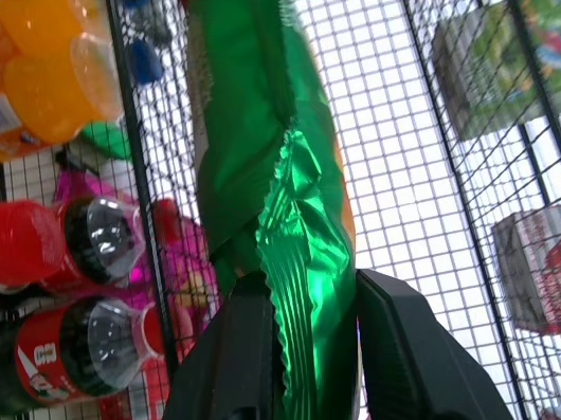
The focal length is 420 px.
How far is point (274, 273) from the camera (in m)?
0.080
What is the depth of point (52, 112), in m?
0.278
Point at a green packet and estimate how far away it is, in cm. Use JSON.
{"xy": [273, 205], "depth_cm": 8.5}
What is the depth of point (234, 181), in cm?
9.7
